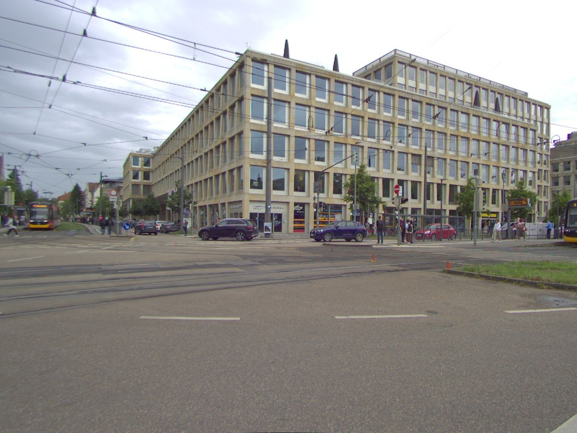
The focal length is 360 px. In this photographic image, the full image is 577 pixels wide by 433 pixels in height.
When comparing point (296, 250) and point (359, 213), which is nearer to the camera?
point (296, 250)

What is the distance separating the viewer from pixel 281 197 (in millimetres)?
40523

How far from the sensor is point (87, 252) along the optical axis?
13861 mm

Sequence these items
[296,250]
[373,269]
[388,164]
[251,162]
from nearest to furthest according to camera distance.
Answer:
[373,269] < [296,250] < [251,162] < [388,164]

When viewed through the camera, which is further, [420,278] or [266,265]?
[266,265]

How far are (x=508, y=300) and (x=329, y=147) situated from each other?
126 ft

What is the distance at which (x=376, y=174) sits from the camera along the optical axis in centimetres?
4762

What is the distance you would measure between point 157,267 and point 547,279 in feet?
33.1

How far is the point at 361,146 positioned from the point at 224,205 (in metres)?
19.2

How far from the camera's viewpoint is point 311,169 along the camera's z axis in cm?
4249

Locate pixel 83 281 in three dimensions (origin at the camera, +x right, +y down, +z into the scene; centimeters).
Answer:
(-456, 140, 786)

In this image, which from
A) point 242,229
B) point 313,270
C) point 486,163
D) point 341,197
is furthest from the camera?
point 486,163

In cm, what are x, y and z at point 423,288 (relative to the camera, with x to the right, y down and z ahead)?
(289, 149, 763)

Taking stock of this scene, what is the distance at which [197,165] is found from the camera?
55.1m

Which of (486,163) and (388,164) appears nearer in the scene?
(388,164)

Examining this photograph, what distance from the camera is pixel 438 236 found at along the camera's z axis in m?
27.8

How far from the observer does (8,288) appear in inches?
274

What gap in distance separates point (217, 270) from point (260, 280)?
1954 mm

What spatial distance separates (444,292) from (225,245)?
13.4 m

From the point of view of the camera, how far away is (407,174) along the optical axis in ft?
165

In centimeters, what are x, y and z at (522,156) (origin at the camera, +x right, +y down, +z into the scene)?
(4262, -1052, 6495)

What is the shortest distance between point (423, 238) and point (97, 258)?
22261mm

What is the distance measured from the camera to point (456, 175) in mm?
55515
